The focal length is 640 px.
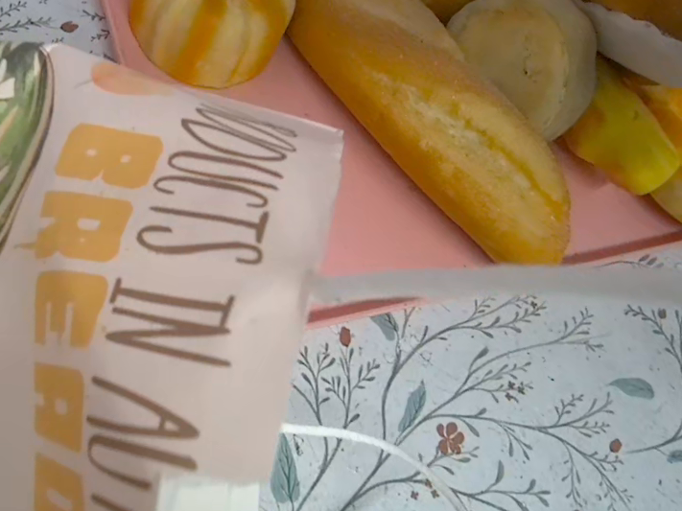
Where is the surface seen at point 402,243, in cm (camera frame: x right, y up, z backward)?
(2.8, 0.6, -38.3)

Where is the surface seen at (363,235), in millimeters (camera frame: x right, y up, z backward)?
(7, 10, -374)

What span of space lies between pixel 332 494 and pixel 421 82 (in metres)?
0.20

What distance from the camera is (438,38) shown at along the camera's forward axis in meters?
0.38

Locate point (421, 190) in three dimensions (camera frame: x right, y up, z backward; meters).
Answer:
(0.038, 0.034, -0.385)

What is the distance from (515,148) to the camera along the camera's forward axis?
37.1cm

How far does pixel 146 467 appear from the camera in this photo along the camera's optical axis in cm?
10.1

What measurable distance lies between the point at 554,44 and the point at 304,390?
0.693ft

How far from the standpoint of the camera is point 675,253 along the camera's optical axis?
1.538 feet

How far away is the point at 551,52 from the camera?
0.38m

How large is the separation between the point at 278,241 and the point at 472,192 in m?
0.25

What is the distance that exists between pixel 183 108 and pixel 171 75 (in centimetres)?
22.7

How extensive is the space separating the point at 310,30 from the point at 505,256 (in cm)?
15.5

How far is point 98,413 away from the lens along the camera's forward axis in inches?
4.14

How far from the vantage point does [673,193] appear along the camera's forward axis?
1.471ft

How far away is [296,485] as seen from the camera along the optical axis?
1.016 ft

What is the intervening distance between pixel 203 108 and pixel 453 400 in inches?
10.05

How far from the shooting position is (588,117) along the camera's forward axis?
420mm
